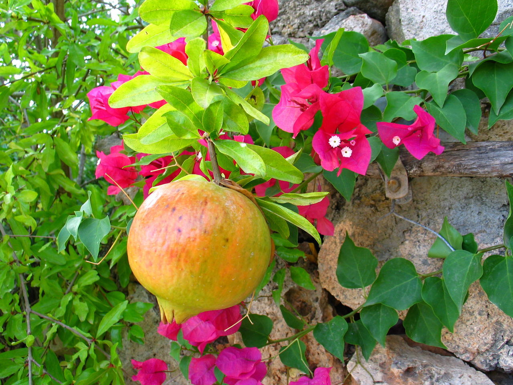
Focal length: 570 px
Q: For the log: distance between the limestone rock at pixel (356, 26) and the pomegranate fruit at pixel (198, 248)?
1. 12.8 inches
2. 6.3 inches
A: 1. 12.8 inches
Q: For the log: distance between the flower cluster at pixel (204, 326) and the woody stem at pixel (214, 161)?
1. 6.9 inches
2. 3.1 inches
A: 1. 6.9 inches
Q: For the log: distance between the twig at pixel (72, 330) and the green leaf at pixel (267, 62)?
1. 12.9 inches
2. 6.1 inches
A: 1. 12.9 inches
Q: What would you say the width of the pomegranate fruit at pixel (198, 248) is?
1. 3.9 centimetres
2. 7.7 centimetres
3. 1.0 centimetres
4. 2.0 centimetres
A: 2. 7.7 centimetres
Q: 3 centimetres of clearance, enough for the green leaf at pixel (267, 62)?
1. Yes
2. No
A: 1. Yes
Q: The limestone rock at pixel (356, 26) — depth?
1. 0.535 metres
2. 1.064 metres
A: 1. 0.535 metres
